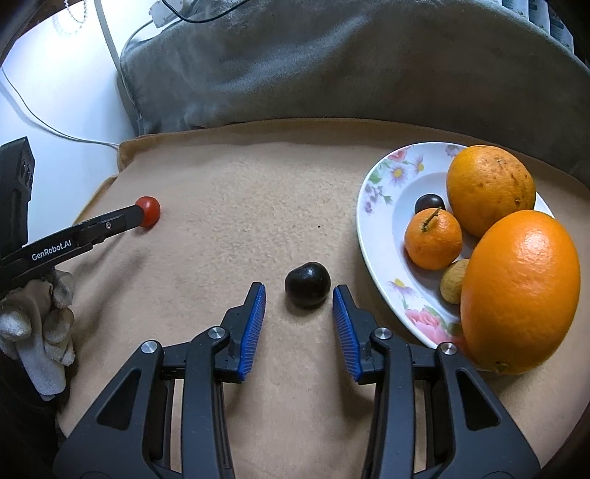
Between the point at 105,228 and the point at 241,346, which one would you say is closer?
the point at 241,346

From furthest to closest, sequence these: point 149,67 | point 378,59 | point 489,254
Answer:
1. point 149,67
2. point 378,59
3. point 489,254

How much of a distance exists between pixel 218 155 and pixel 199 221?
0.341 ft

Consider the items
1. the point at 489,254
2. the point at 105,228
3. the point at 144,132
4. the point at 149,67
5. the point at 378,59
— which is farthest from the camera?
the point at 144,132

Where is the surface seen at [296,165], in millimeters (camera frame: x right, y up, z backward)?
(0, 65, -211)

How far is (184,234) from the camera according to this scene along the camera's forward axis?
185mm

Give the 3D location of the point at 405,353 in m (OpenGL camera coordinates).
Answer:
(0.036, -0.040, -0.062)

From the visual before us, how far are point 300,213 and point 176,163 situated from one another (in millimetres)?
205

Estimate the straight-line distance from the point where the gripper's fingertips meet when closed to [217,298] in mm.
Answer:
56

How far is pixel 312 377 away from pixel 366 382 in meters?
0.05

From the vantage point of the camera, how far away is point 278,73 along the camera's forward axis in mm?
186

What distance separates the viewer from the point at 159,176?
0.26 m

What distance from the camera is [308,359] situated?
110 mm

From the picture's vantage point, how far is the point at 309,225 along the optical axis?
0.17 metres

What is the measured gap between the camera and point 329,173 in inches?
7.72

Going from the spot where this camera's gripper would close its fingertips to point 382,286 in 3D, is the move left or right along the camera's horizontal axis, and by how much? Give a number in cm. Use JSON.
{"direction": "right", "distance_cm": 3.8}

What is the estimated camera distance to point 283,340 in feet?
0.39

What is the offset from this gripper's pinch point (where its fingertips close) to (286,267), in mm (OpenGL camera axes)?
(-8, 14, -19)

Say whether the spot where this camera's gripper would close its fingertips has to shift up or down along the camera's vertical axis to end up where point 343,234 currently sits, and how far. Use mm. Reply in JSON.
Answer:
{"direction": "up", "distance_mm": 36}

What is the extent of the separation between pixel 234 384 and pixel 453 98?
0.29m

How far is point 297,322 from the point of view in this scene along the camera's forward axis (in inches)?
4.89

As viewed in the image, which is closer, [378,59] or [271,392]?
[271,392]

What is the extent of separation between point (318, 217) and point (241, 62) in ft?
0.62

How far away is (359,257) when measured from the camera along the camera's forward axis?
14.3cm

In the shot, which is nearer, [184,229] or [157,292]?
[157,292]

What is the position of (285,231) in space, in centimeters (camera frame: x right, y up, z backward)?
(-0.8, 0.1, -16.6)

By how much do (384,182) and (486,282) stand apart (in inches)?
4.00
